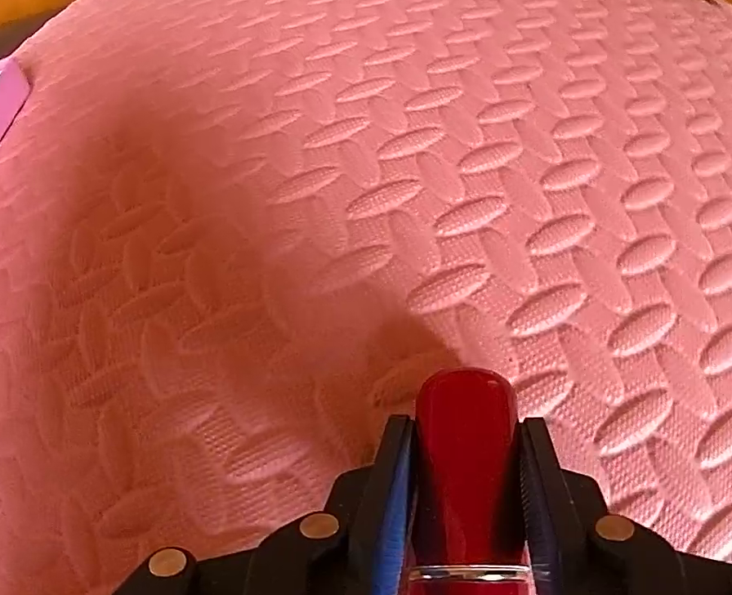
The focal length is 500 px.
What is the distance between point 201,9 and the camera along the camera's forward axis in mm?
289

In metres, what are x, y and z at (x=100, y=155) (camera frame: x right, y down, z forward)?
(-0.132, -0.066, 0.214)

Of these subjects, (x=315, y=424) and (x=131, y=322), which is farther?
(x=131, y=322)

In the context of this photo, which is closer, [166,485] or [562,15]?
[166,485]

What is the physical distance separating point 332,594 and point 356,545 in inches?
0.40

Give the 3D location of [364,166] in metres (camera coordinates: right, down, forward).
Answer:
(-0.001, -0.050, 0.189)

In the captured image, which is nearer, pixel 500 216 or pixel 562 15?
pixel 500 216

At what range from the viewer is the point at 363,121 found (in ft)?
0.668

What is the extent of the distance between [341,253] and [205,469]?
8.1 centimetres

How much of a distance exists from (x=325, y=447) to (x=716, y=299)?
138 millimetres

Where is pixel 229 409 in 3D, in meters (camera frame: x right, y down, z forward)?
(-0.041, 0.032, 0.142)

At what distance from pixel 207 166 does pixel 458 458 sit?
0.156 meters

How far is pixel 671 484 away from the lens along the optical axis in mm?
114

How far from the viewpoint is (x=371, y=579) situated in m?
0.071

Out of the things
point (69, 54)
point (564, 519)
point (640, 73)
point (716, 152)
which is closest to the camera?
point (564, 519)

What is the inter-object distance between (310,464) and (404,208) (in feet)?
0.304

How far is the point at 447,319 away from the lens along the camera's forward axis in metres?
0.151

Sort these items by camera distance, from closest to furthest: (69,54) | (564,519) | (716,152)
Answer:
(564,519) → (716,152) → (69,54)

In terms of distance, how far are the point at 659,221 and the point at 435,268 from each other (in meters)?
0.088

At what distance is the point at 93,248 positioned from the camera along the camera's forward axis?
0.597 feet

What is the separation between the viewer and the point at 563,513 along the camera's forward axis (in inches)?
3.15

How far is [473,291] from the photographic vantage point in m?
0.155

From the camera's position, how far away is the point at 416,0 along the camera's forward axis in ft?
0.869
